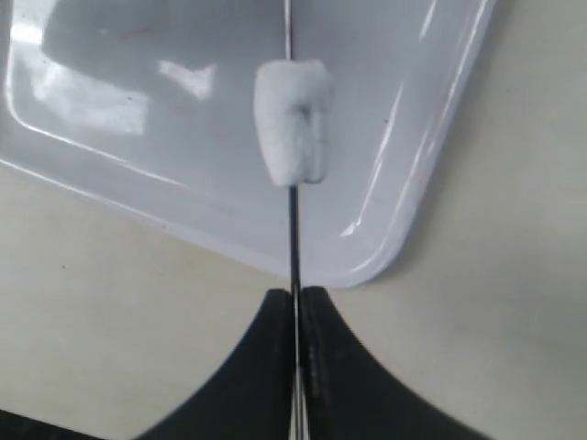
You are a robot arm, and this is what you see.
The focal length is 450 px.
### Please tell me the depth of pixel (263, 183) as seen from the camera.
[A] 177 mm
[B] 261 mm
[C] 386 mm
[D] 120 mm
[A] 177 mm

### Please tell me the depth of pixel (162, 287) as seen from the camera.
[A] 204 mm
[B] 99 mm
[A] 204 mm

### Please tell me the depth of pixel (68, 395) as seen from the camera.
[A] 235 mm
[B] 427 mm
[A] 235 mm

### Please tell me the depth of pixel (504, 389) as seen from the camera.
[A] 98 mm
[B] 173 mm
[B] 173 mm

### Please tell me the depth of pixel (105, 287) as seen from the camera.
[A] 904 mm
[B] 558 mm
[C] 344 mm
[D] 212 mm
[D] 212 mm

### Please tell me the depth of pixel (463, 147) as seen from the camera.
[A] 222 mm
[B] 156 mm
[B] 156 mm

